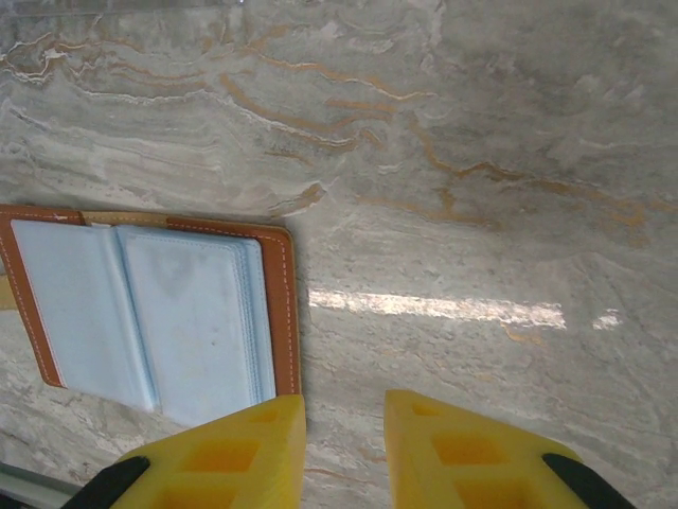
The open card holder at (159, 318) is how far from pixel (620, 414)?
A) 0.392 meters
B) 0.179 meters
B
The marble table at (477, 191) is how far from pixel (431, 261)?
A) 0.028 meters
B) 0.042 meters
A
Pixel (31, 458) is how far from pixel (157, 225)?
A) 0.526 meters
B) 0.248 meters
B
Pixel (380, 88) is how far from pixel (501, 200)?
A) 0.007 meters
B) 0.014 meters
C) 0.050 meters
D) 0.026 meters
C
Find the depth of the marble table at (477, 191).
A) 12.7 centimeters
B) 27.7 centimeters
A
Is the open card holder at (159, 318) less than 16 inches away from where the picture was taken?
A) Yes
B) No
A
